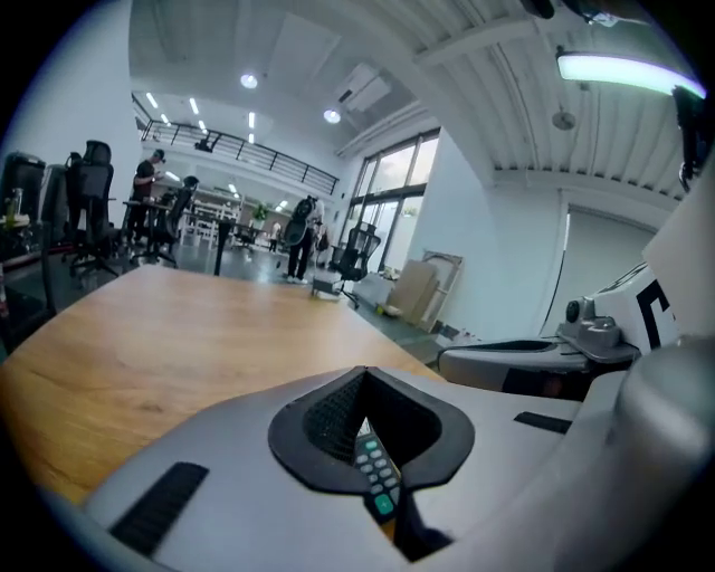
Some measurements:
In this image, the depth of the point at x=474, y=316 is roughly 209 cm.
The z-distance from the camera to the point at x=425, y=181 is 342 cm.
The point at x=292, y=336 appears at a camera distance of 45 cm.
Relative to the camera, the point at x=378, y=148 sits at a depth of 476 cm.
The camera is separated from the point at x=499, y=316 by 183 cm.
The camera sees the point at x=382, y=156 at a depth of 477 cm.
The point at x=431, y=288 has a depth from the camera of 248 cm.
